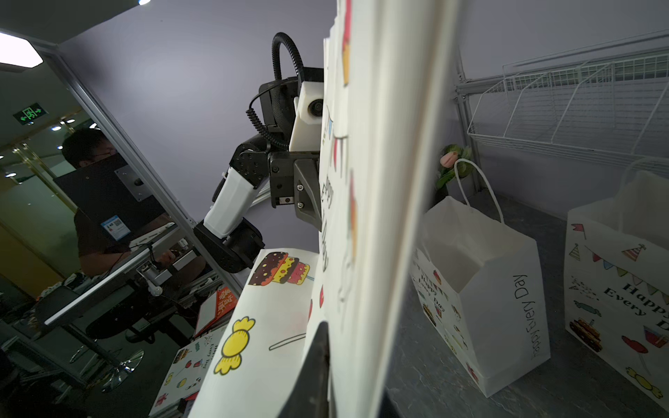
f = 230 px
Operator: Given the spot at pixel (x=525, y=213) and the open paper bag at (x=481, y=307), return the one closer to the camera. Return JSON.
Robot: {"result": "open paper bag at (x=481, y=307)"}
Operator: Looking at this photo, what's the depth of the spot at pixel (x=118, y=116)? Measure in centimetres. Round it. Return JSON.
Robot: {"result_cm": 65}
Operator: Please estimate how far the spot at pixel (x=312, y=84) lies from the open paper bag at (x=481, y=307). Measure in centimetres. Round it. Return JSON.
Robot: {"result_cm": 38}
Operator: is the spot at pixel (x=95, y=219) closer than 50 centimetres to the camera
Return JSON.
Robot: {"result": false}
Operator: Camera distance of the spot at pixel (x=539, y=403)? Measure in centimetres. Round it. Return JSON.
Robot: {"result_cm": 40}
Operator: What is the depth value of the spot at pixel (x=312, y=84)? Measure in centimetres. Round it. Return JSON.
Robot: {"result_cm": 19}
